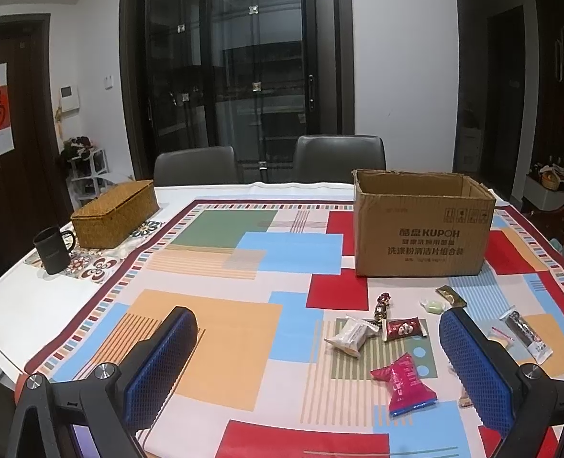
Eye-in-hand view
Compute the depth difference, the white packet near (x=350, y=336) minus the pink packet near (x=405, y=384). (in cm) How much farther the white packet near (x=350, y=336) is than the pink packet near (x=405, y=384) from the camera: 7.9 cm.
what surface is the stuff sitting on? a table with a colorful patchwork-patterned cover
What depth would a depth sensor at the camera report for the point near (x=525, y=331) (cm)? The distance between the lens and the point near (x=525, y=331) is 29.2 cm.
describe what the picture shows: Two gripper fingers reach over a patchwork-patterned table with a cardboard box, several small wrapped snacks, a woven basket and a dark mug, with chairs and dark-framed glass doors behind.
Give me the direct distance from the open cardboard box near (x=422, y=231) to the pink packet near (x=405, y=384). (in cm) The actual distance between the open cardboard box near (x=422, y=231) and the pink packet near (x=405, y=384) is close to 24.6 cm.
